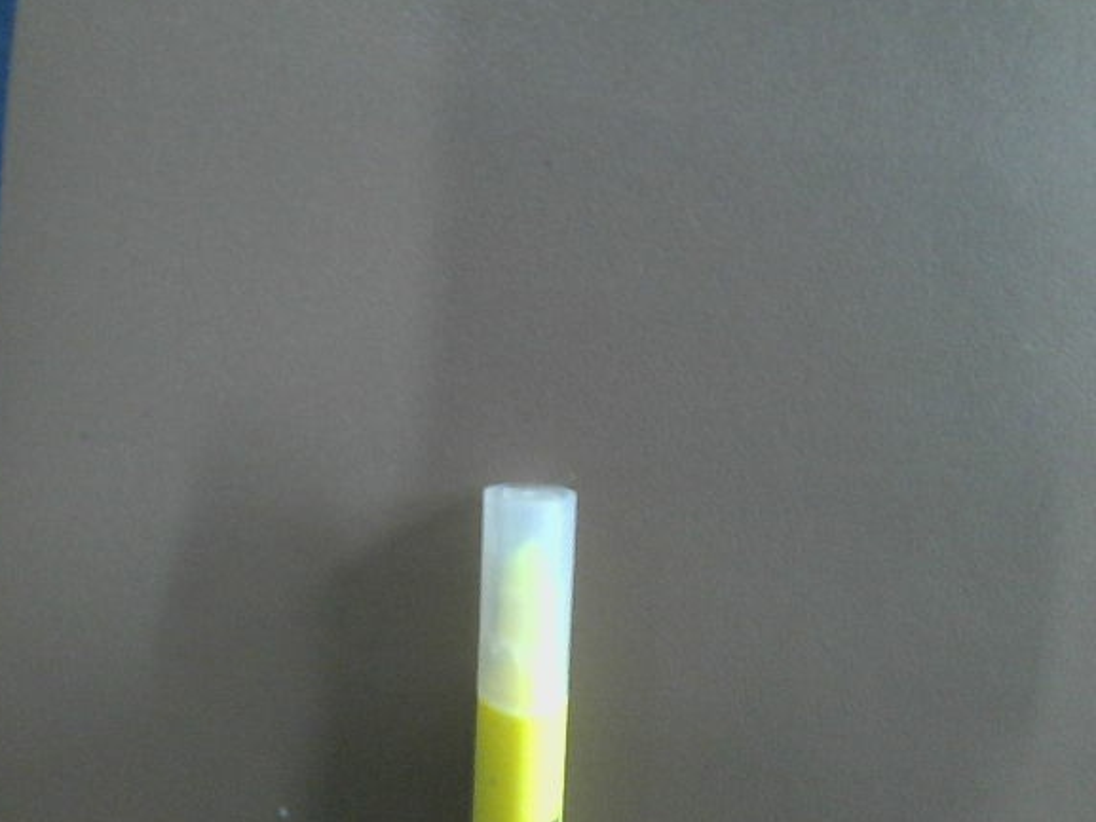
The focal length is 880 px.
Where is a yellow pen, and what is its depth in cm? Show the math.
Pixel: (529, 519)
Edge pixels: (477, 677), (566, 679)
Size in the image = sqrt((566 - 477)^2 + (679 - 677)^2) = 89 px
Actual size ≈ 1.5 cm
Distance from the camera = focal length * actual size / size in the image = 880 * 1.5 / 89 = 14.8 cm
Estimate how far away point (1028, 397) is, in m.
0.154
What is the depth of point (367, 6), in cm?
14.7
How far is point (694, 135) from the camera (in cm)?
15.0
